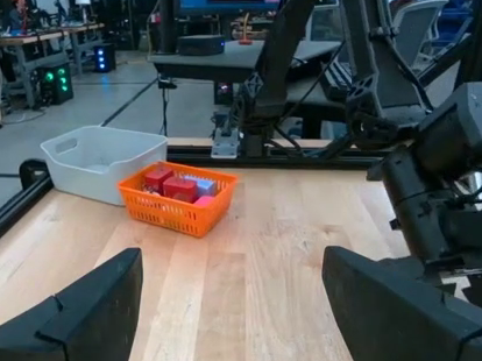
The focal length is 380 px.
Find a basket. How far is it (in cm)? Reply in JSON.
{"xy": [171, 213], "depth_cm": 52.2}
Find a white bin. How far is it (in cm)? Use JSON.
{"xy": [96, 155], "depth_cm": 76.2}
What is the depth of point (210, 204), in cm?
50.1
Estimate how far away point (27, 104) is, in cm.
457.0
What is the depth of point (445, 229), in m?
0.337
